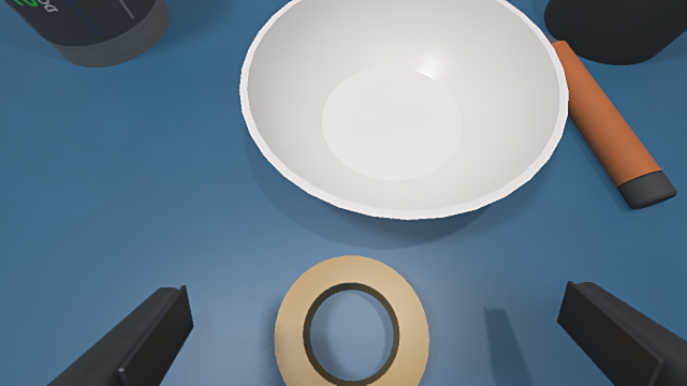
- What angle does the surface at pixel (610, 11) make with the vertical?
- 4 degrees
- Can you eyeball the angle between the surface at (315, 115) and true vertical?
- 57 degrees
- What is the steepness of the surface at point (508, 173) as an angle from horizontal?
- 63 degrees
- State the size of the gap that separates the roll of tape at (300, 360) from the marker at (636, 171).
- 102 millimetres
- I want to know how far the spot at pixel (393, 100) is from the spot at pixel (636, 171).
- 107 millimetres
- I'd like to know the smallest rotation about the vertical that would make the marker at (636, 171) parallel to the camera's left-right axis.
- 77 degrees
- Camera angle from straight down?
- 25 degrees
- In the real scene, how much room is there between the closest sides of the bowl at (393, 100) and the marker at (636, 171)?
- 28 millimetres
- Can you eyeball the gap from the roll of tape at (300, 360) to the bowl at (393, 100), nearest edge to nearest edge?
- 16 millimetres
